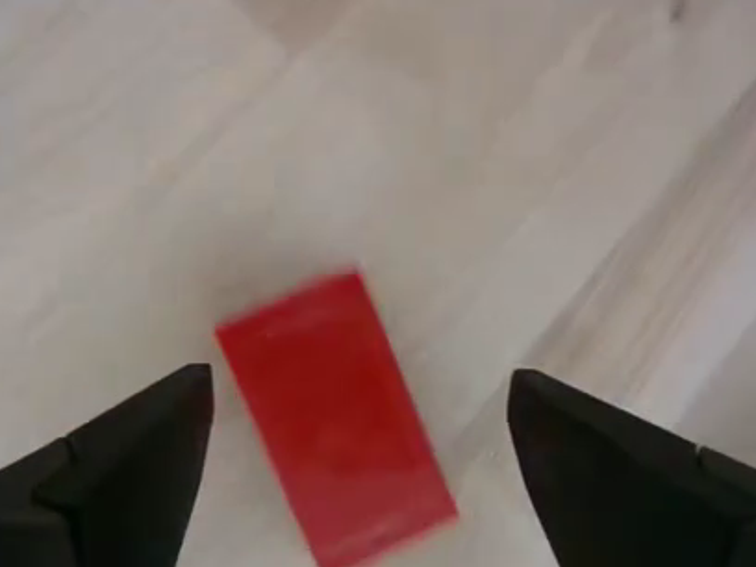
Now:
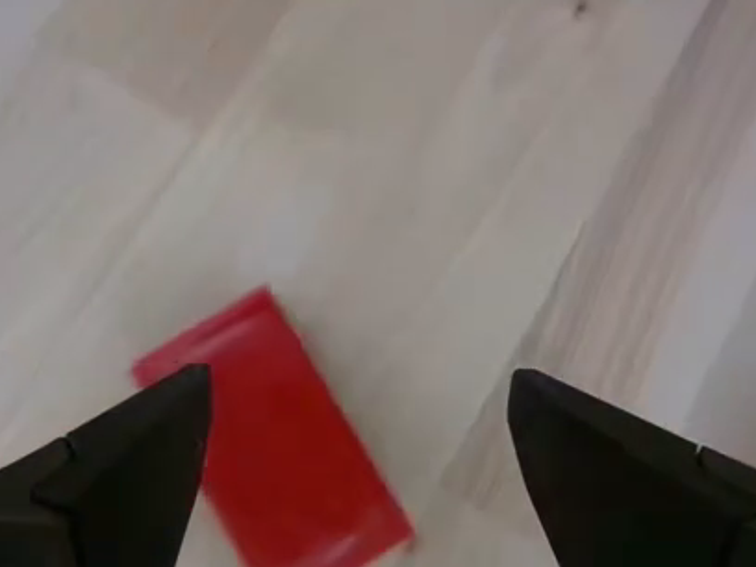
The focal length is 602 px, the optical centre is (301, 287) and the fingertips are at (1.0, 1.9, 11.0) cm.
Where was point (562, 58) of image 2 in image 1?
[650, 58]
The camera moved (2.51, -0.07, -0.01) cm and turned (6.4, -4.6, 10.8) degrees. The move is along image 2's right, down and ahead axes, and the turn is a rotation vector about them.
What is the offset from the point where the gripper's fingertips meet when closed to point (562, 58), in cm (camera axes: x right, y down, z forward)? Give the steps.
Same point in image 1: (650, 58)
Lens distortion: small
Without the rotation = (650, 58) rotated by (-6.4, 4.6, -10.8) degrees = (657, 58)
Parallax in x = 657 - 562 = 95 px
Pixels from centre = 657 - 301 = 356 px
Depth = (focal length * move right - pixels from centre * move ahead) / parallax = (602 * 2.51 - 356 * (-0.01)) / 95 = (1511.02 - (-3.56)) / 95 = 1514.58 / 95 = 15.9 cm
Right of the camera = (x - centre x) * depth / focal length = (562 - 301) * 15.9 / 602 = 6.9 cm
Down from the camera = (y - centre y) * depth / focal length = (58 - 287) * 15.9 / 602 = -6.0 cm
Offset = (right, down, depth) - fingertips = (6.9, -6.0, 15.9) - (1.0, 1.9, 11.0) = (5.9, -7.9, 4.9) cm
Between the fingers? no
